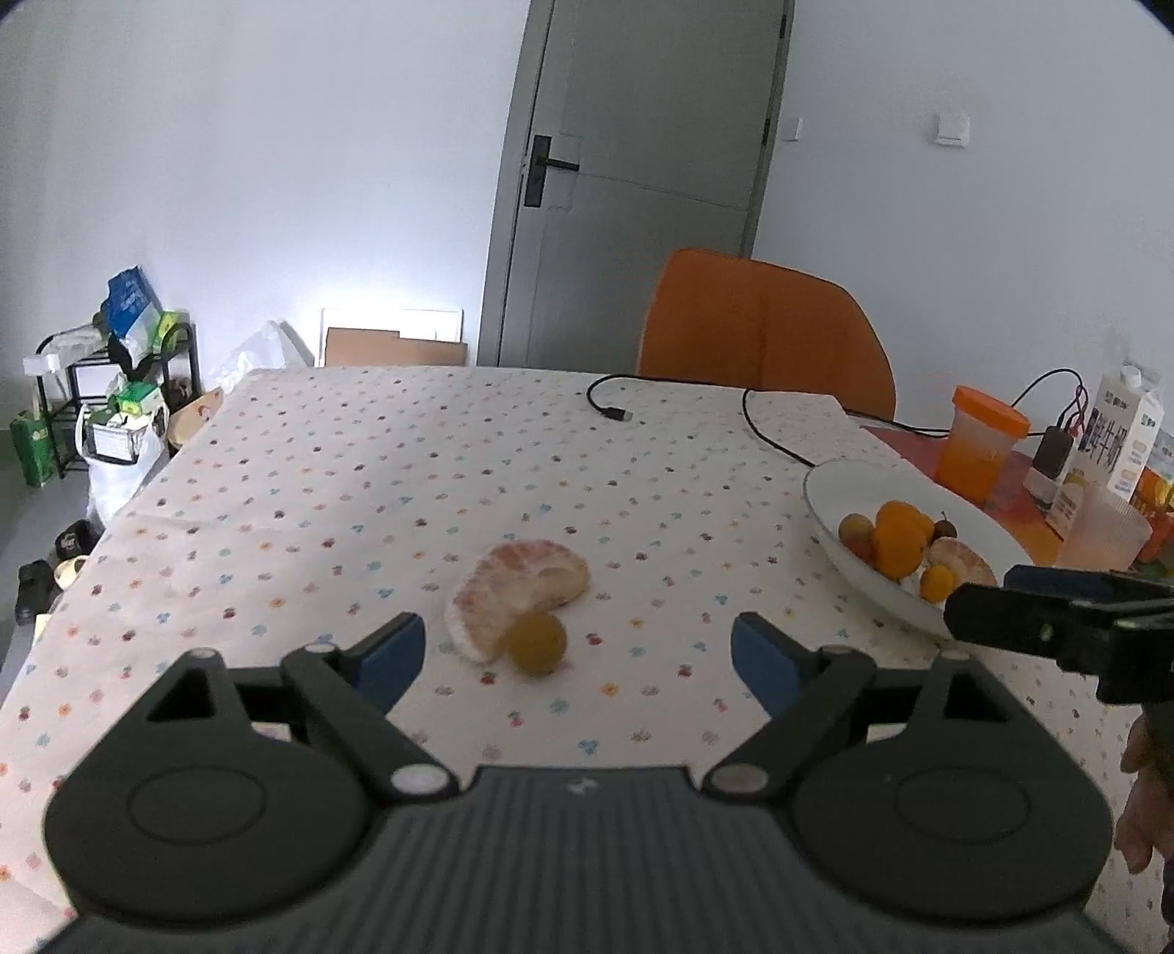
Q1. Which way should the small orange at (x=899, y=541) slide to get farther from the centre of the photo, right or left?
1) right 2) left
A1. 1)

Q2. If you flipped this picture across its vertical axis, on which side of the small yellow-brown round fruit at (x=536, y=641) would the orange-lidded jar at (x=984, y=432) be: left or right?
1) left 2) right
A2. 1)

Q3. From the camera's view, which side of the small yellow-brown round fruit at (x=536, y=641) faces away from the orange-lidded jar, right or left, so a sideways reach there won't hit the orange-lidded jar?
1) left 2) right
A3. 1)

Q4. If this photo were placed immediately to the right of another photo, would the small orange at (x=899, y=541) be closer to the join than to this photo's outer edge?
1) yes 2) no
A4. 2)

